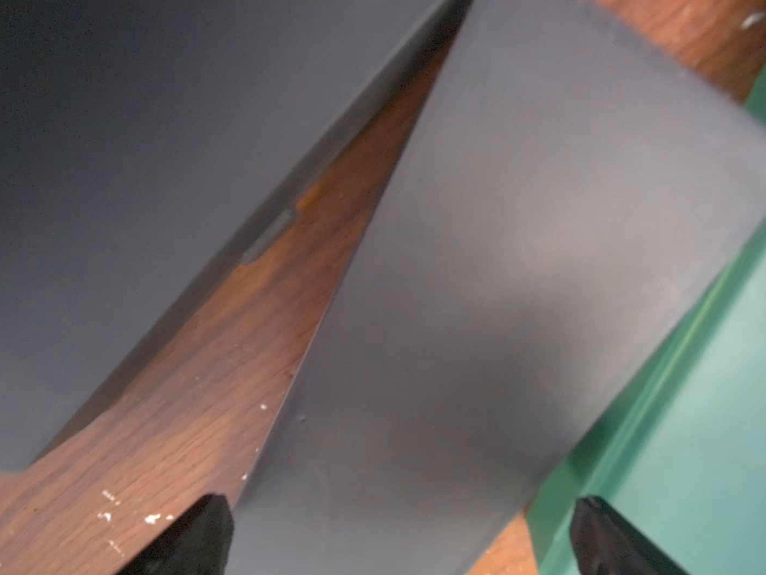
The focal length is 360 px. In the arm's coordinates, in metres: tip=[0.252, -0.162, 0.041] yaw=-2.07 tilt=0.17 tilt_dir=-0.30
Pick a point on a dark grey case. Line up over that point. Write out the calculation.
Dark grey case: pixel (510, 372)
Spot straight below the gripper: (400, 492)
Error right in the image ≈ 0.025 m
Error up in the image ≈ 0.034 m
Image right, in the arm's axes = (cos(yaw), sin(yaw)) = (cos(-2.07), sin(-2.07)) = (-0.479, -0.878)
Image up, in the arm's axes = (-sin(yaw), cos(yaw)) = (0.878, -0.479)
Move = error right × image right + error up × image up = 0.025 × (-0.479, -0.878) + 0.034 × (0.878, -0.479) = (0.018, -0.038) m
New position = tip + move = (0.252, -0.162) + (0.018, -0.038) = (0.270, -0.200) m
Distance to move = √(0.018² + (-0.038)²) = 0.042 m
Lined up already (within 0.02 m)? 0.042 ≥ 0.02, so no
